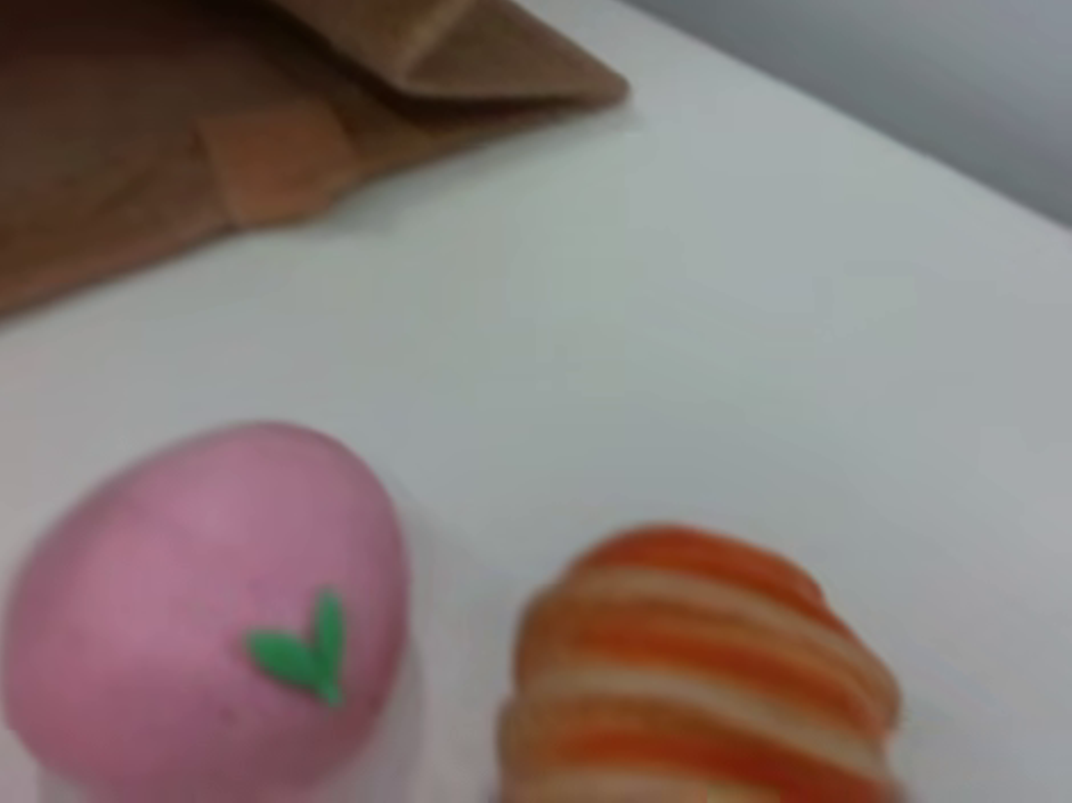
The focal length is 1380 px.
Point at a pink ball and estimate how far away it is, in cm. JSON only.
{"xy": [210, 610], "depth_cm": 19.8}
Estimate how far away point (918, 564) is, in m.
0.273
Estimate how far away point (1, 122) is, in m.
0.345
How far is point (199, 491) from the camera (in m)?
0.210
